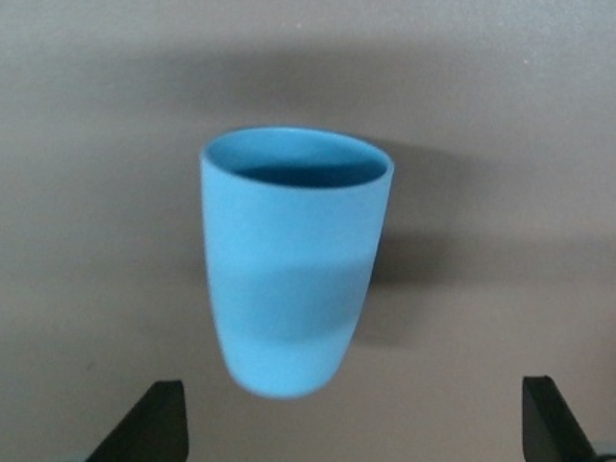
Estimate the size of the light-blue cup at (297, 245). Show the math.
True size ~ 11.9 cm
Opposite edges: (297, 128), (297, 396)
Apparent size = 396 - 128 = 268 px
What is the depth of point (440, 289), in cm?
28.2
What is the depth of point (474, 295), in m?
0.28
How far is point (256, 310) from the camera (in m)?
0.23
